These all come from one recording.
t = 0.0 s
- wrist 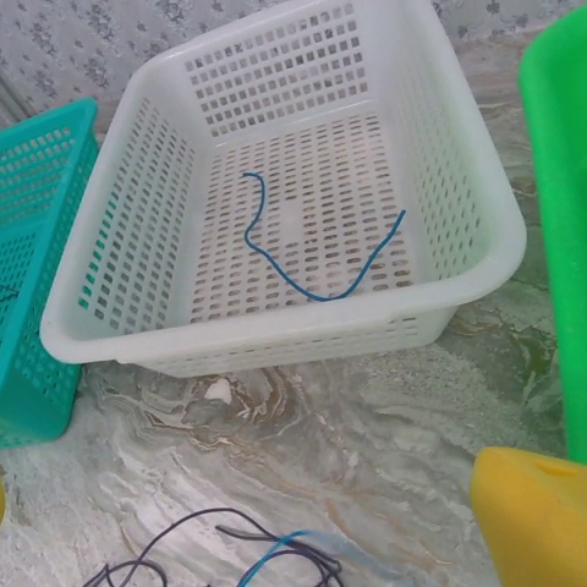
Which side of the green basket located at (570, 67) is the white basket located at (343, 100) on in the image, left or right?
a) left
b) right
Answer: a
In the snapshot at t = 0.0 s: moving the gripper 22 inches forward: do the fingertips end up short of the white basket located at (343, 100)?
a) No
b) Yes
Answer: a
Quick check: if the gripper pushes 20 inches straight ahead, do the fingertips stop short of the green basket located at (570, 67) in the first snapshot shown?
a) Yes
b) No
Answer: b
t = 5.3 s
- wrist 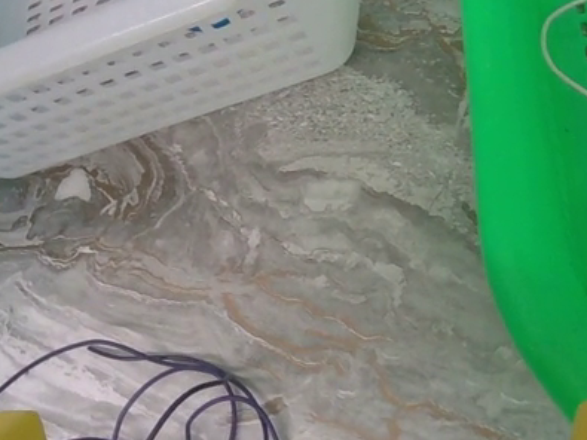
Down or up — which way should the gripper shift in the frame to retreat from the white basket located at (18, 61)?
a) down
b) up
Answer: a
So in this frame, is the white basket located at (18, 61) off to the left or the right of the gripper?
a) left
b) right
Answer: a
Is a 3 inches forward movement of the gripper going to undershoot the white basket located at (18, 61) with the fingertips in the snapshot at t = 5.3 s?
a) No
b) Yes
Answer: b
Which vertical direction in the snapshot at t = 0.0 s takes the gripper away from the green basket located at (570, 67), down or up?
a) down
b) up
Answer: a
